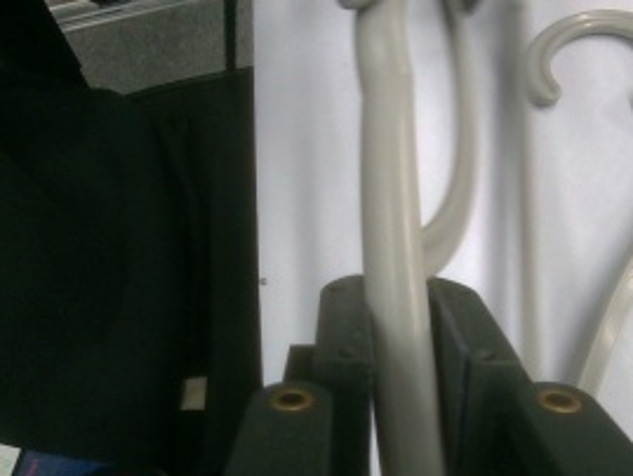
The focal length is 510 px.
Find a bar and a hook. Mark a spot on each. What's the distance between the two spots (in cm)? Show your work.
Bar: at (391, 236), depth ≈ 9.8 cm
Hook: at (603, 27), depth ≈ 22.9 cm
Gap across the image ≈ 15.2 cm
Depth gap = 22.9 - 9.8 = 13.1 cm
Total distance = √(gap across the image² + depth gap²) = √(15.2² + 13.1²) = 20.1 cm
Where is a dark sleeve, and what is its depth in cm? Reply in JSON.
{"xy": [27, 293], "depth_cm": 24.4}
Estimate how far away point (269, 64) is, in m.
0.258
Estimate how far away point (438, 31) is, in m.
0.248
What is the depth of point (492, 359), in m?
0.077
